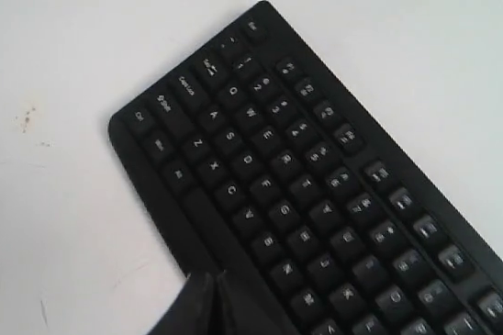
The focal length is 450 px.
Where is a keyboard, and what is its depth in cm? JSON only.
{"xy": [267, 179], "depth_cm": 26.6}
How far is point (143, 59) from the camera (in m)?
0.325
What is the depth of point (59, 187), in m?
0.313
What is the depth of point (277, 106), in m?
0.275
